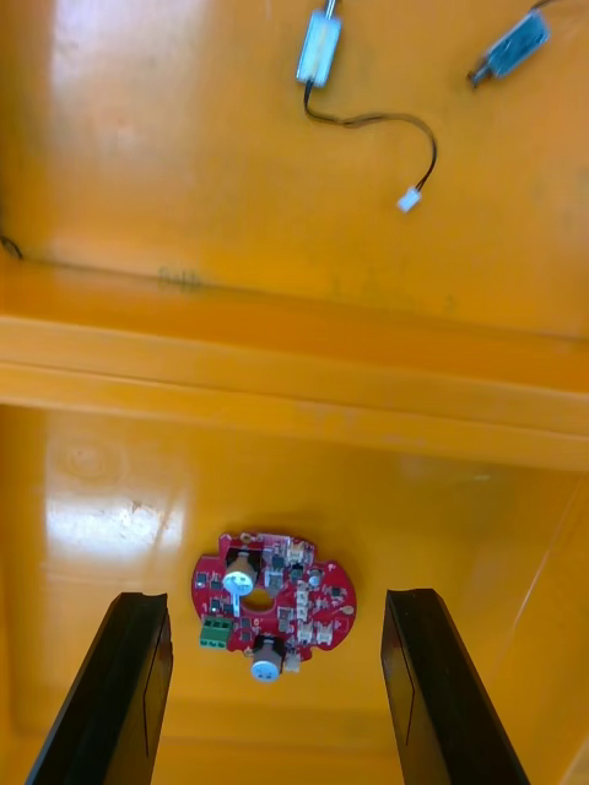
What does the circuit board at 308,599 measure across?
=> 93 mm.
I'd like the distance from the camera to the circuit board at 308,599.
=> 258 mm.
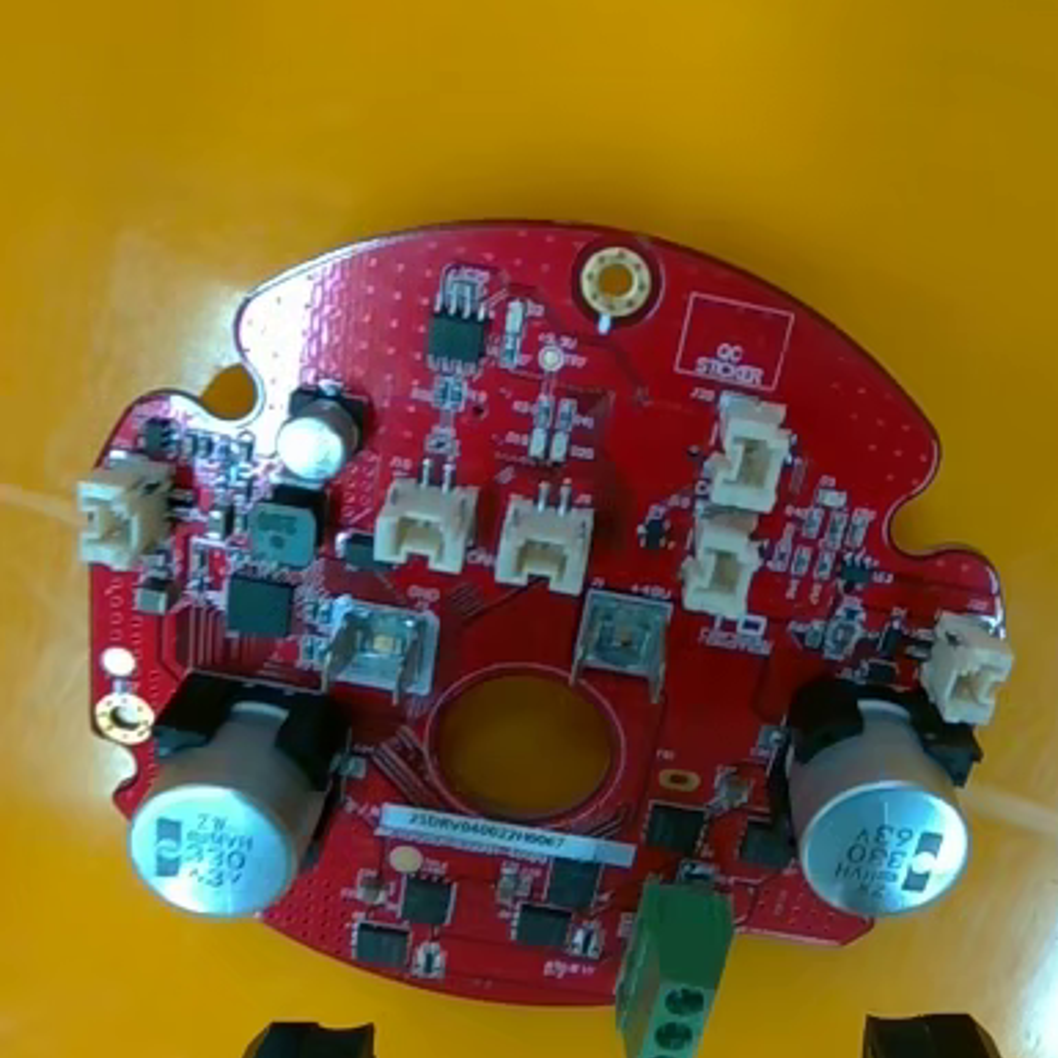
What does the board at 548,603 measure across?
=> 89 mm.
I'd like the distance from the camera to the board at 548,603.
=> 107 mm.
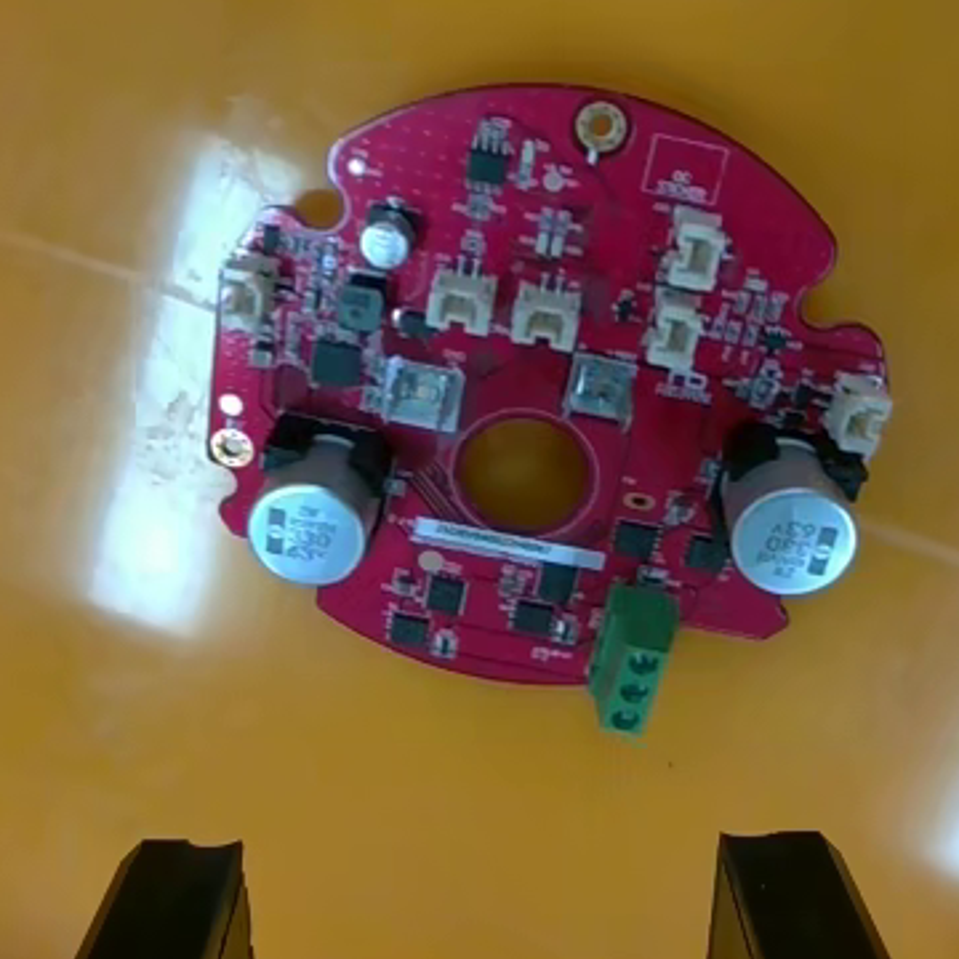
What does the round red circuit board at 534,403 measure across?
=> 88 mm.
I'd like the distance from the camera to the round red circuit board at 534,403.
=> 144 mm.
